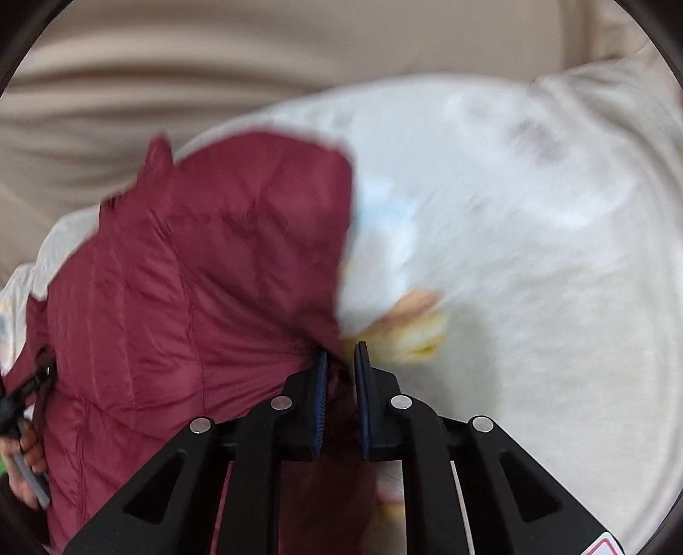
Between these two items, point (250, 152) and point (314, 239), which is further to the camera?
point (250, 152)

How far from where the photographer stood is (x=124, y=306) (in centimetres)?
12.9

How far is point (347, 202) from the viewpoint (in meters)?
0.145

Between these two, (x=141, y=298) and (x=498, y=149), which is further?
(x=498, y=149)

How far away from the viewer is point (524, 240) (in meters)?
0.125

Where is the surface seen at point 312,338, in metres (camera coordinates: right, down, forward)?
(-0.014, 0.025, 0.120)

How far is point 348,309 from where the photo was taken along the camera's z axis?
5.22 inches

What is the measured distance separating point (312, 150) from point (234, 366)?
0.137m

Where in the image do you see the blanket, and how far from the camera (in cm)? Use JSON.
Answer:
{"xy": [533, 299], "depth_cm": 11.0}

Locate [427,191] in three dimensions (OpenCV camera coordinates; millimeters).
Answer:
(55, -61, 156)

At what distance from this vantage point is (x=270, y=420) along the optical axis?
0.067m

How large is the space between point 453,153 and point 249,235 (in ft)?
0.510

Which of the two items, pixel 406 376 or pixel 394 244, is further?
pixel 394 244

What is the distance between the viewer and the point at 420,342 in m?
0.117

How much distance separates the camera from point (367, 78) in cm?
22.1

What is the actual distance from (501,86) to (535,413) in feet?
1.139

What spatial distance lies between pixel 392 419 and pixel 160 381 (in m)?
0.120

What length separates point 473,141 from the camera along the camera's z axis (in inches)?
6.70
